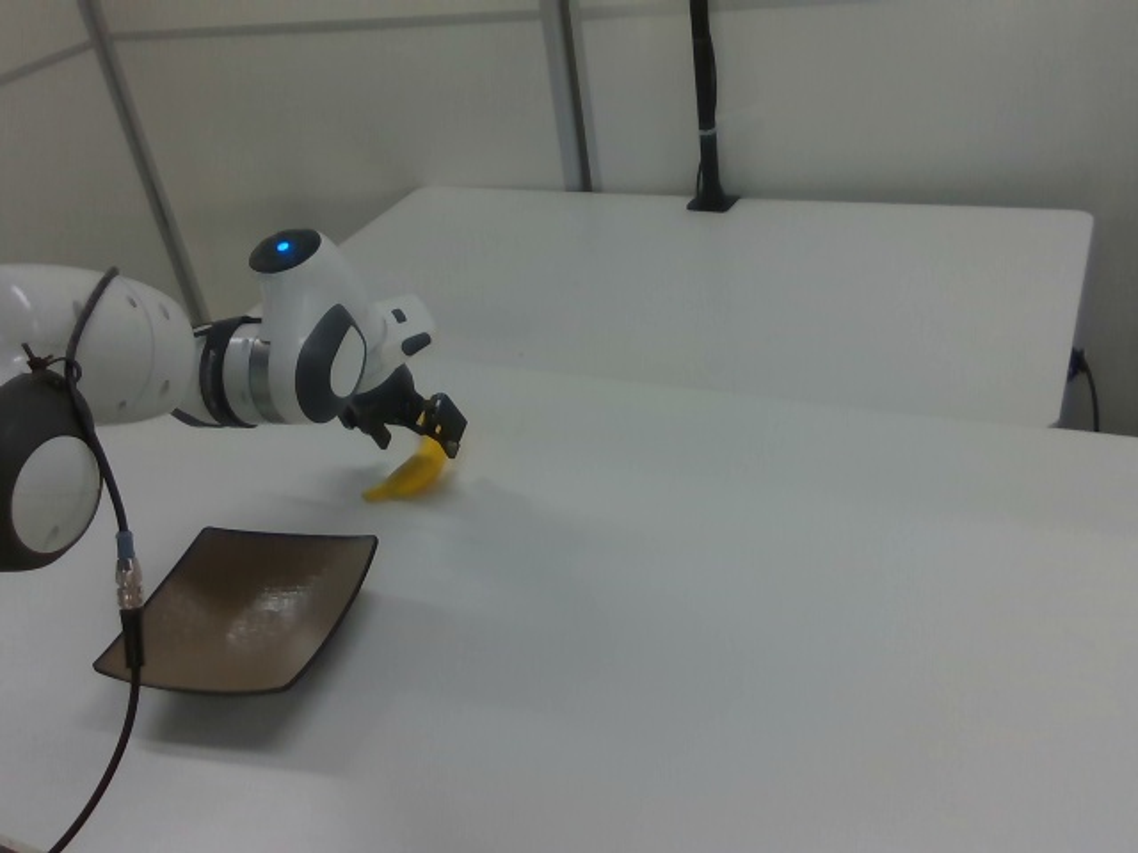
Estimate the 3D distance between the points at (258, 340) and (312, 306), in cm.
5.7
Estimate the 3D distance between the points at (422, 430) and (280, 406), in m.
0.244
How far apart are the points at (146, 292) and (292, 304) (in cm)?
21.7
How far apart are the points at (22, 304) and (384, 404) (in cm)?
50.4
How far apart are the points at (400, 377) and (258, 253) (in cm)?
21.2
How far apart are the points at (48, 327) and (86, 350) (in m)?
0.030
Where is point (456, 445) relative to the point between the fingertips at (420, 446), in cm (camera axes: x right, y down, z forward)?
4.6, -0.3, -3.7
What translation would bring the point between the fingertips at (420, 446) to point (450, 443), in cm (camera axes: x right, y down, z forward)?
4.1, -0.5, -4.7
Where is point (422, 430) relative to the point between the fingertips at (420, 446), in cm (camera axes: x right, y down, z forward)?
1.2, -1.9, -7.5
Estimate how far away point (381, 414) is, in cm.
115.6
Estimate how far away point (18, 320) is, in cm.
66.1
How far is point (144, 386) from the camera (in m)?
0.754
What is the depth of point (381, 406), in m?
1.145
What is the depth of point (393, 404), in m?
1.152
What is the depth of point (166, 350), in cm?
76.0
